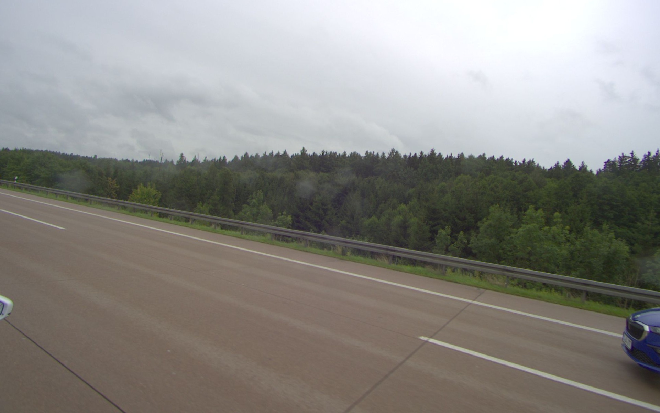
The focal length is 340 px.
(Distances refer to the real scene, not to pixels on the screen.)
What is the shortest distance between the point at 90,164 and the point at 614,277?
96475 mm

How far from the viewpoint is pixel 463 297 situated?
28.0 ft

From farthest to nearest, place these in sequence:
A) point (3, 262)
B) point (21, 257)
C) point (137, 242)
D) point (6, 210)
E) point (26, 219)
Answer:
point (6, 210) > point (26, 219) > point (137, 242) > point (21, 257) > point (3, 262)

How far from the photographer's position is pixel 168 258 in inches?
327

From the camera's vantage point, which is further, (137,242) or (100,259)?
(137,242)

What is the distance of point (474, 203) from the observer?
41938 mm

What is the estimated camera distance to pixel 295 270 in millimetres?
9232

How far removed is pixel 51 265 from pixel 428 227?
3928 centimetres

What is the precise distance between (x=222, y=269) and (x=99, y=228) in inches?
306

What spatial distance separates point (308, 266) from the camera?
10.2 m

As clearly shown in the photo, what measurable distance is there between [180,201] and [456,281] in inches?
2842

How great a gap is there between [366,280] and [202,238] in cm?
785

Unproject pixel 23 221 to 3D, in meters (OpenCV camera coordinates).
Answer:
(-10.41, 0.20, 11.46)

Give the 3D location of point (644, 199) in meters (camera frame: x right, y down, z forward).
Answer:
(73.18, -3.61, 79.41)

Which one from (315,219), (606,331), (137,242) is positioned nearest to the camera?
(606,331)

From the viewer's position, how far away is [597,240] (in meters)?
30.1

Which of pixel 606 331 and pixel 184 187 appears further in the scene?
pixel 184 187

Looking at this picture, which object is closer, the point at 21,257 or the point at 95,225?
the point at 21,257

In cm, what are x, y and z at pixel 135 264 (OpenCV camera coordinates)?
(-411, 98, 714)

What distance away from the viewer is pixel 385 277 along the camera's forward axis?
10.2 meters

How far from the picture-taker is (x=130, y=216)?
2009 cm

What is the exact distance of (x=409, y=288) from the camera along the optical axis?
8.84 meters

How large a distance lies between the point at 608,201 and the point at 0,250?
101m
